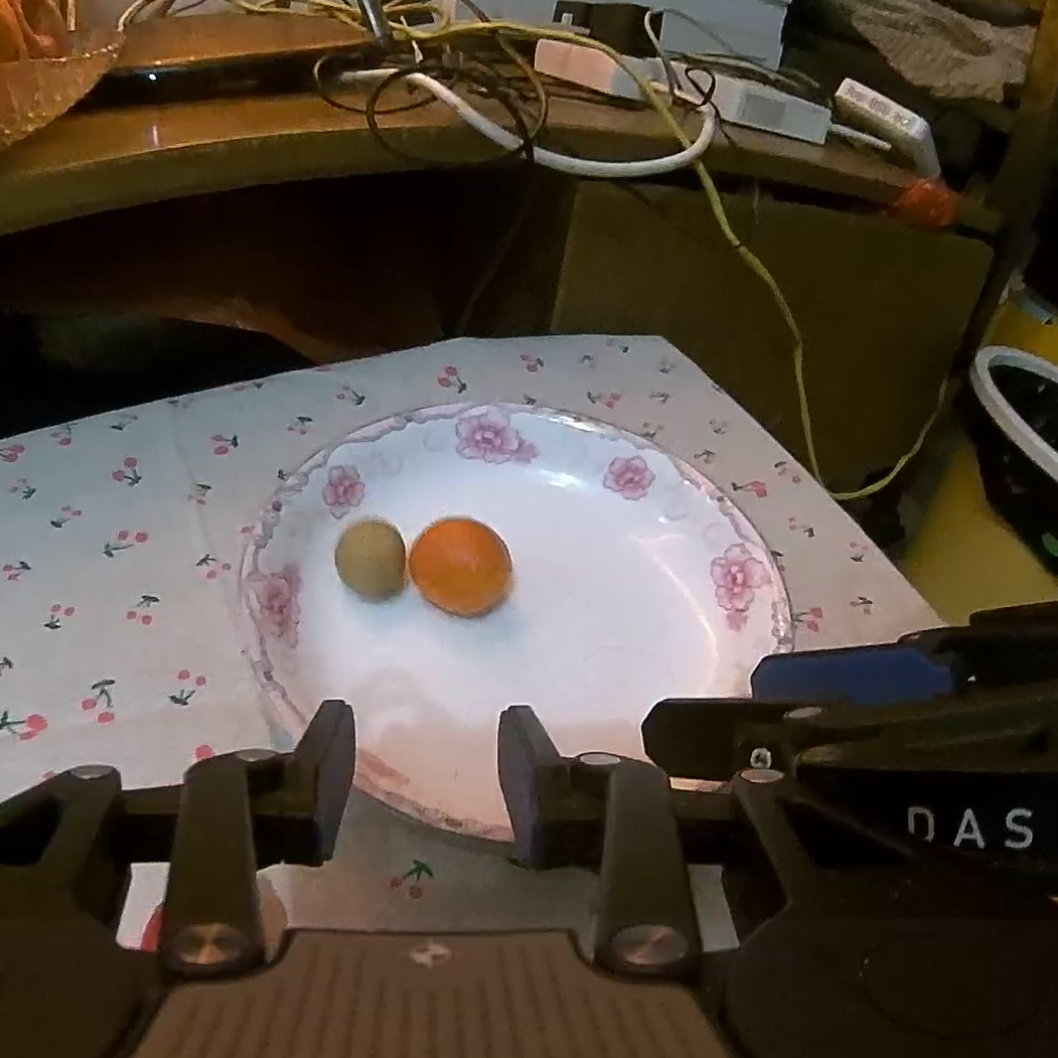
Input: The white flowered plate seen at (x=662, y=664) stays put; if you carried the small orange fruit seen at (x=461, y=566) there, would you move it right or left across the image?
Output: Right
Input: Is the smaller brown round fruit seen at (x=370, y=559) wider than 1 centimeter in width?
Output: Yes
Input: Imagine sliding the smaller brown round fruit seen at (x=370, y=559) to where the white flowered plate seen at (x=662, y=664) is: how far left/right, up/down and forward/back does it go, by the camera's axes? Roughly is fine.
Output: Right by 10 centimeters, down by 4 centimeters and back by 0 centimeters
